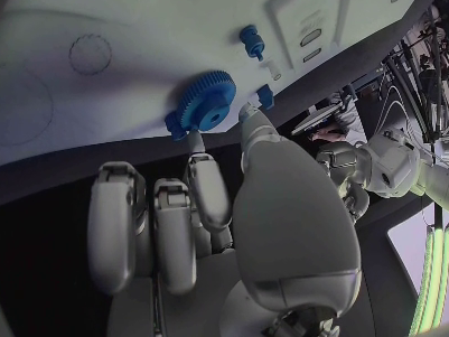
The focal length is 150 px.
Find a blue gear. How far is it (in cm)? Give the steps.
Position in the image: (204, 105)
Edge pixels: (181, 127), (231, 77)
Span in pixels = sqrt((231 - 181)^2 + (127 - 77)^2) = 71 px
Physical span ≈ 5.8 cm
Distance = focal length * physical span / span in pixels = 150 * 5.8 / 71 = 12.3 cm
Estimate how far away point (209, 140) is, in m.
0.36
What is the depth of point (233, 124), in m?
0.30
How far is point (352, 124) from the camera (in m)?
1.39
